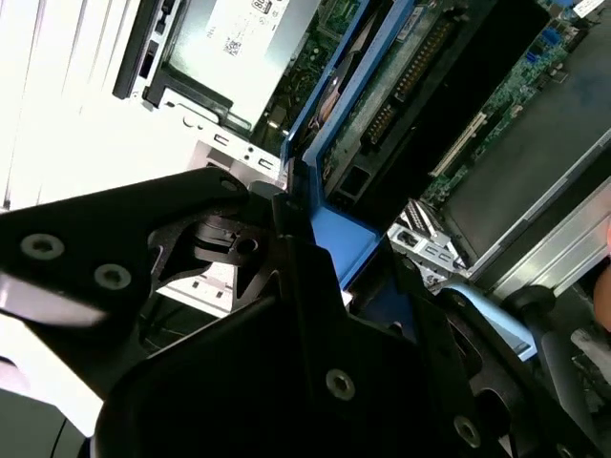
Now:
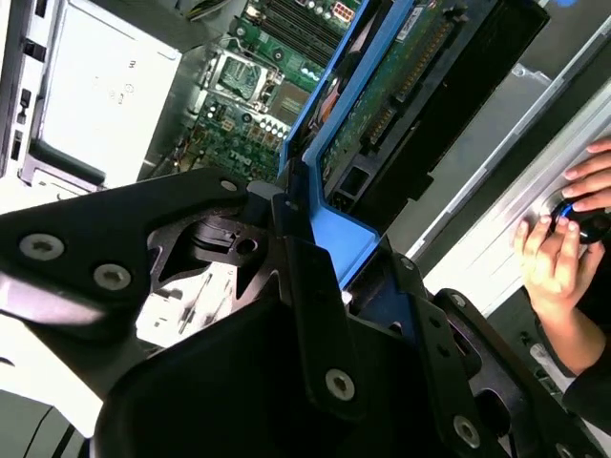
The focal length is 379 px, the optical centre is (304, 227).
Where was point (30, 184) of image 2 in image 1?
[156, 105]
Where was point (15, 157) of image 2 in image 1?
[145, 74]
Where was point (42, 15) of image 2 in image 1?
out of view
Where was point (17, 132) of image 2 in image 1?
[152, 43]
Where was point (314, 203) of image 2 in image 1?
moved
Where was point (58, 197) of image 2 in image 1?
[185, 121]
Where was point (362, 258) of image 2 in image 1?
moved
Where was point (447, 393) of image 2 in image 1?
on the gripper
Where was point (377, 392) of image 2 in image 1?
on the gripper
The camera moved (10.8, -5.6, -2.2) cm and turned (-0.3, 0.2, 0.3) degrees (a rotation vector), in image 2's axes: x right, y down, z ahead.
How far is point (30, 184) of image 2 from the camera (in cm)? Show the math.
In image 1: (156, 105)
Lens distortion: small
With the camera's turn undone = (156, 105) rotated by (0.3, -0.2, -0.3) degrees = (154, 103)
Disparity in x = 154 - 30 = 124 px
Pixels from centre = 154 - 304 = -150 px
Depth = (focal length * move right - pixels from centre * move ahead) / disparity = (379 * 10.8 - (-150) * (-2.2)) / 124 = (4093.2 - 330) / 124 = 3763.2 / 124 = 30.3 cm
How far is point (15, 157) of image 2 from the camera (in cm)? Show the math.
In image 1: (145, 74)
Lens distortion: small
With the camera's turn undone = (145, 74) rotated by (0.3, -0.2, -0.3) degrees = (142, 72)
Disparity in x = 142 - 15 = 127 px
Pixels from centre = 142 - 304 = -162 px
Depth = (focal length * move right - pixels from centre * move ahead) / disparity = (379 * 10.8 - (-162) * (-2.2)) / 127 = (4093.2 - 356.4) / 127 = 3736.8 / 127 = 29.4 cm
